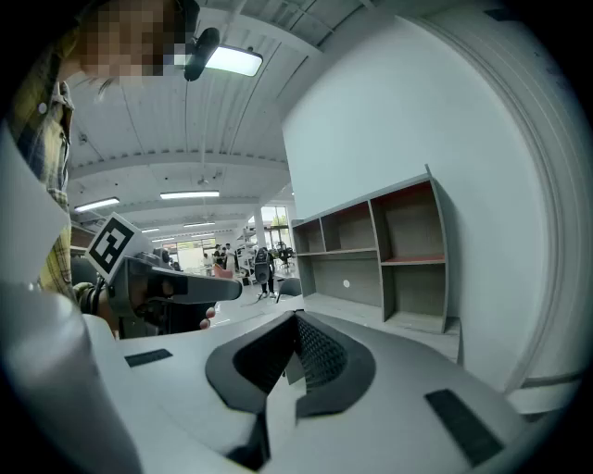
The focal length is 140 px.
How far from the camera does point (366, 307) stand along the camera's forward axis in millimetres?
696

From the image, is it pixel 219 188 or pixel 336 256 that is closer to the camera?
pixel 336 256

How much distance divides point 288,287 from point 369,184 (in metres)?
1.203

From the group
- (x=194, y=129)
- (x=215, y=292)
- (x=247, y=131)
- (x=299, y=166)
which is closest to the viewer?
(x=215, y=292)

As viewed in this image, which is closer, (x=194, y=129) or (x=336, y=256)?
(x=336, y=256)

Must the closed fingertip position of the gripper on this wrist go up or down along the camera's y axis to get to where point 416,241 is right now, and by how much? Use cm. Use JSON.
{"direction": "up", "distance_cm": 5.5}

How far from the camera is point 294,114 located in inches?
42.48

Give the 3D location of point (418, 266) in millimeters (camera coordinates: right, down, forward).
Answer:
(544, 110, 505)

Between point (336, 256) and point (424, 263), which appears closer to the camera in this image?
point (424, 263)

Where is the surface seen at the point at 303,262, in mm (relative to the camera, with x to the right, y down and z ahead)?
(50, 163, 1075)

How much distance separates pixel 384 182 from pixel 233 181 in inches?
134.24

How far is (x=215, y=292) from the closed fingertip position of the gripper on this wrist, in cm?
8.8

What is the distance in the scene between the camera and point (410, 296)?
0.536 m

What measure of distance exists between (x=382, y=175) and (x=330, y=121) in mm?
568

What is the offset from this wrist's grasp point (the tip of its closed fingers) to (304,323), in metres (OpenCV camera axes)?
(0.012, 0.006, -0.015)

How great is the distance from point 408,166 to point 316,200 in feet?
2.078

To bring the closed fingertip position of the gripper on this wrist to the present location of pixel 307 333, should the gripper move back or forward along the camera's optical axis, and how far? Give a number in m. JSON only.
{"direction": "back", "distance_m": 0.020}

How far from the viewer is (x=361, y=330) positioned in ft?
0.232

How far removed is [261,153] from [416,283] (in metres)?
2.987

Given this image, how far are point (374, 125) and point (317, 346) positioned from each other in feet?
3.058

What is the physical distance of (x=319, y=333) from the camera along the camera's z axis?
7.6 cm

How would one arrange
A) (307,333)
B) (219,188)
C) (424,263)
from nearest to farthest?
1. (307,333)
2. (424,263)
3. (219,188)

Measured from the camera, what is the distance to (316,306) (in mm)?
848

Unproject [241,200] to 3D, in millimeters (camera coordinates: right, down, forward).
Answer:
(-1751, -1299, 4128)

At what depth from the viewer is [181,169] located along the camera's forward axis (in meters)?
2.057

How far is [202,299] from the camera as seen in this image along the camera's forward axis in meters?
0.127

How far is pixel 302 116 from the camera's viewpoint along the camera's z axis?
3.257 feet
